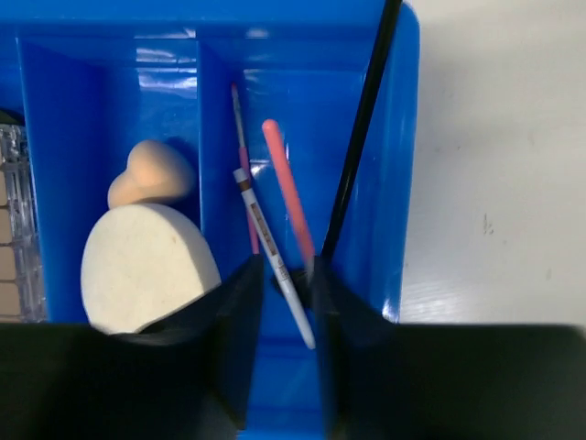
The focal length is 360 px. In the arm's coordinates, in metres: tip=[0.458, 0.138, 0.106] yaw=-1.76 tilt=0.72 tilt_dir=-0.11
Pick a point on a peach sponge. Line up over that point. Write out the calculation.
Peach sponge: pixel (156, 172)
Going straight down, the gripper lands at: (301, 228)
Error right in the image ≈ -0.075 m
Error up in the image ≈ 0.035 m
Image right, in the arm's axes = (cos(yaw), sin(yaw)) = (cos(-1.76), sin(-1.76)) = (-0.188, -0.982)
Image up, in the arm's axes = (-sin(yaw), cos(yaw)) = (0.982, -0.188)
Move = error right × image right + error up × image up = -0.075 × (-0.188, -0.982) + 0.035 × (0.982, -0.188) = (0.048, 0.067) m
Goal = tip + move = (0.458, 0.138) + (0.048, 0.067) = (0.506, 0.205) m
Distance to move = √(0.048² + 0.067²) = 0.082 m
Lined up before the move (within 0.02 m)? 0.082 ≥ 0.02, so no
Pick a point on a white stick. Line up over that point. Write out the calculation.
White stick: pixel (265, 234)
Going straight down, the gripper lands at: (301, 228)
Error right in the image ≈ -0.022 m
Error up in the image ≈ -0.003 m
Image right, in the arm's axes = (cos(yaw), sin(yaw)) = (cos(-1.76), sin(-1.76)) = (-0.188, -0.982)
Image up, in the arm's axes = (-sin(yaw), cos(yaw)) = (0.982, -0.188)
Move = error right × image right + error up × image up = -0.022 × (-0.188, -0.982) + (-0.003) × (0.982, -0.188) = (0.001, 0.022) m
Goal = tip + move = (0.458, 0.138) + (0.001, 0.022) = (0.459, 0.160) m
Distance to move = √(0.001² + 0.022²) = 0.022 m
Lined up before the move (within 0.02 m)? 0.022 ≥ 0.02, so no
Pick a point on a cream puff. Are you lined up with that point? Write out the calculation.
Cream puff: pixel (146, 266)
Going straight down, the gripper lands at: (301, 228)
Error right in the image ≈ -0.071 m
Error up in the image ≈ -0.010 m
Image right, in the arm's axes = (cos(yaw), sin(yaw)) = (cos(-1.76), sin(-1.76)) = (-0.188, -0.982)
Image up, in the arm's axes = (-sin(yaw), cos(yaw)) = (0.982, -0.188)
Move = error right × image right + error up × image up = -0.071 × (-0.188, -0.982) + (-0.010) × (0.982, -0.188) = (0.004, 0.072) m
Goal = tip + move = (0.458, 0.138) + (0.004, 0.072) = (0.462, 0.210) m
Distance to move = √(0.004² + 0.072²) = 0.072 m
Lined up (within 0.02 m)? 0.072 ≥ 0.02, so no
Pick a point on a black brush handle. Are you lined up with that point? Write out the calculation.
Black brush handle: pixel (366, 110)
Going straight down, the gripper lands at: (301, 228)
Error right in the image ≈ 0.032 m
Error up in the image ≈ 0.063 m
Image right, in the arm's axes = (cos(yaw), sin(yaw)) = (cos(-1.76), sin(-1.76)) = (-0.188, -0.982)
Image up, in the arm's axes = (-sin(yaw), cos(yaw)) = (0.982, -0.188)
Move = error right × image right + error up × image up = 0.032 × (-0.188, -0.982) + 0.063 × (0.982, -0.188) = (0.056, -0.043) m
Goal = tip + move = (0.458, 0.138) + (0.056, -0.043) = (0.514, 0.095) m
Distance to move = √(0.056² + (-0.043)²) = 0.071 m
Lined up (within 0.02 m)? 0.071 ≥ 0.02, so no
